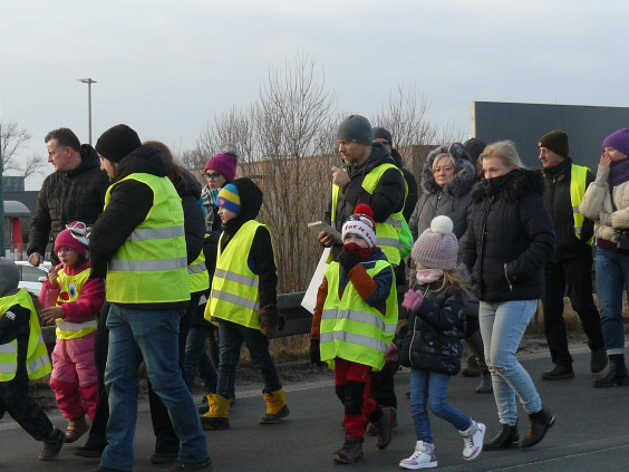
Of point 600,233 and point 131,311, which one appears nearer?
point 131,311

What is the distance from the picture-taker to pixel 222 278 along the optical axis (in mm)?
8010

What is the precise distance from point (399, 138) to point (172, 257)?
45.5 ft

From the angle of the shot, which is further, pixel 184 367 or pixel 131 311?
pixel 184 367

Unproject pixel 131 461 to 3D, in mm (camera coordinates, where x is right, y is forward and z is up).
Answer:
(-1028, 6144, -1264)

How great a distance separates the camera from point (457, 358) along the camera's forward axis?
21.3 ft

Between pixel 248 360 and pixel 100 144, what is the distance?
436 centimetres

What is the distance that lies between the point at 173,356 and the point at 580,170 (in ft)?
15.9

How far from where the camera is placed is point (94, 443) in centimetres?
691

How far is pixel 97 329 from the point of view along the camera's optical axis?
6670 millimetres

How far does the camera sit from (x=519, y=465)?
6.54 m

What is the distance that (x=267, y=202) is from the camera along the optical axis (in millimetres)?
14152

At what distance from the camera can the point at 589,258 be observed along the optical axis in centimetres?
978

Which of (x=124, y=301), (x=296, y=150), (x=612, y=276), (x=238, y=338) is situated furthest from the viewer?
(x=296, y=150)

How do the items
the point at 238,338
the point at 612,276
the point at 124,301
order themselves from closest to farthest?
the point at 124,301 → the point at 238,338 → the point at 612,276

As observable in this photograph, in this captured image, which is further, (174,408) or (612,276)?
(612,276)

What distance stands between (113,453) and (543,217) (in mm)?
3182

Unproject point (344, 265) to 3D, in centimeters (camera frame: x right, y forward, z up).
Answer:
(17, 656, -17)

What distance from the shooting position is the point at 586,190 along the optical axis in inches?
382

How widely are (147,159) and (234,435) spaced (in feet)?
7.52

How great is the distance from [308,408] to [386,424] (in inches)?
61.8

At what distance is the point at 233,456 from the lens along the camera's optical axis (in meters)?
6.87

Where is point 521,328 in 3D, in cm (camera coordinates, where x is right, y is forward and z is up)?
(130, 711, -59)
